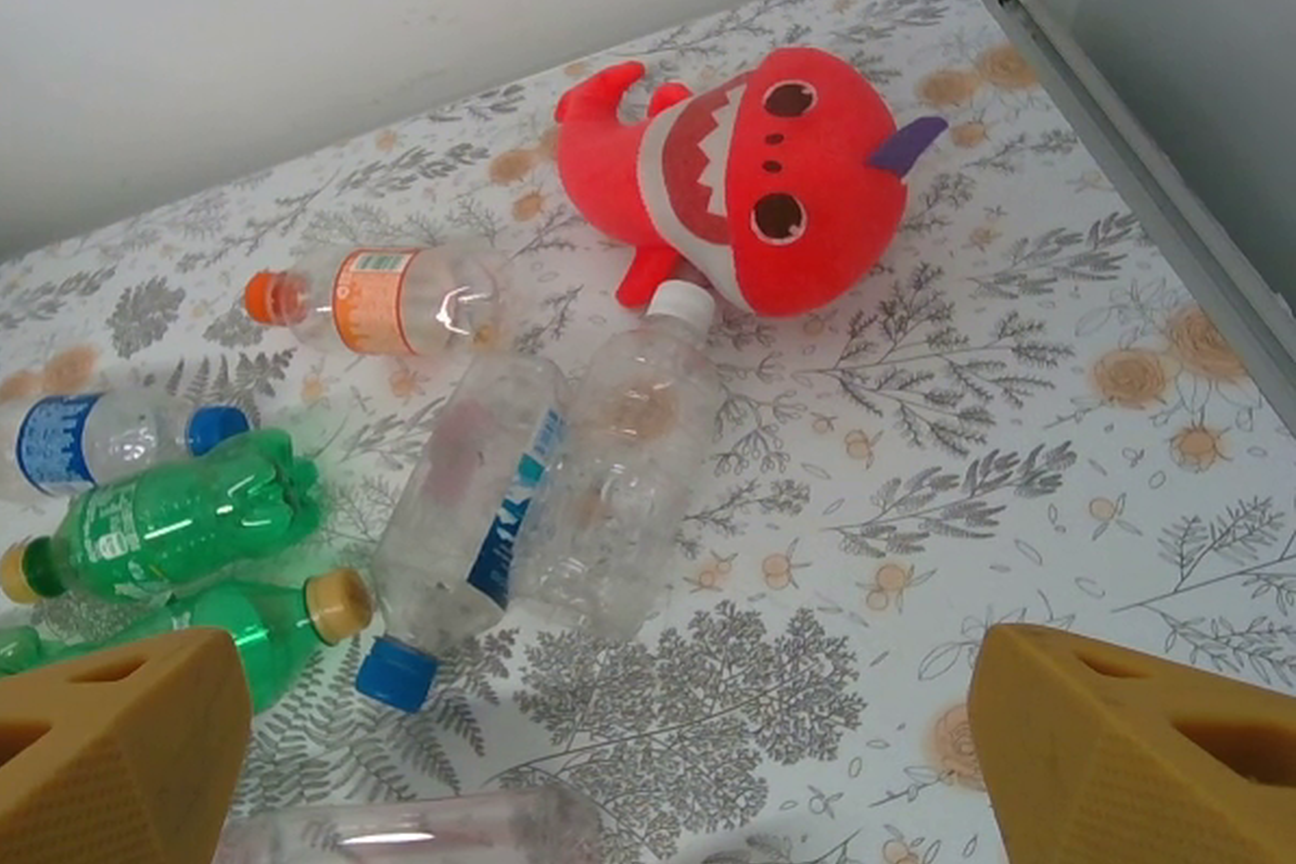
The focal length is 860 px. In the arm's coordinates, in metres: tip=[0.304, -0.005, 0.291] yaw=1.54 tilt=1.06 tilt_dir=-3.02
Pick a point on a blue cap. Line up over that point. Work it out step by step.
Blue cap: pixel (396, 676)
Spot straight below the gripper: (807, 842)
Gap right in the picture ~ -0.154 m
Gap up in the picture ~ 0.059 m
Picture right, in the arm's axes = (cos(yaw), sin(yaw)) = (cos(1.54), sin(1.54)) = (0.031, 1.000)
Picture up, in the arm's axes = (-sin(yaw), cos(yaw)) = (-1.000, 0.031)
Move = gap right * picture right + gap up * picture up = -0.154 * (0.031, 1.000) + 0.059 * (-1.000, 0.031) = (-0.064, -0.152) m
New position = tip + move = (0.304, -0.005) + (-0.064, -0.152) = (0.240, -0.157) m
Length of the move = sqrt((-0.064)**2 + (-0.152)**2) = 0.165 m
Lined up before moving (within 0.02 m)? 0.165 >= 0.02, so no
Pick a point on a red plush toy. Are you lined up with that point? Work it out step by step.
Red plush toy: pixel (763, 181)
Spot straight below the gripper: (807, 842)
Gap right in the picture ~ 0.020 m, ignoring height (the point only appears left of the landing spot because of the viewpoint)
Gap up in the picture ~ 0.247 m
Picture right, in the arm's axes = (cos(yaw), sin(yaw)) = (cos(1.54), sin(1.54)) = (0.031, 1.000)
Picture up, in the arm's axes = (-sin(yaw), cos(yaw)) = (-1.000, 0.031)
Move = gap right * picture right + gap up * picture up = 0.020 * (0.031, 1.000) + 0.247 * (-1.000, 0.031) = (-0.246, 0.028) m
New position = tip + move = (0.304, -0.005) + (-0.246, 0.028) = (0.058, 0.023) m
Length of the move = sqrt((-0.246)**2 + 0.028**2) = 0.248 m
Lined up (within 0.02 m)? 0.248 >= 0.02, so no
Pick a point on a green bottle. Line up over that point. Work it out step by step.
Green bottle: pixel (155, 532)
Spot straight below the gripper: (807, 842)
Gap right in the picture ~ -0.280 m
Gap up in the picture ~ 0.128 m
Picture right, in the arm's axes = (cos(yaw), sin(yaw)) = (cos(1.54), sin(1.54)) = (0.031, 1.000)
Picture up, in the arm's axes = (-sin(yaw), cos(yaw)) = (-1.000, 0.031)
Move = gap right * picture right + gap up * picture up = -0.280 * (0.031, 1.000) + 0.128 * (-1.000, 0.031) = (-0.137, -0.276) m
New position = tip + move = (0.304, -0.005) + (-0.137, -0.276) = (0.167, -0.281) m
Length of the move = sqrt((-0.137)**2 + (-0.276)**2) = 0.308 m
Lined up before moving (within 0.02 m)? 0.308 >= 0.02, so no
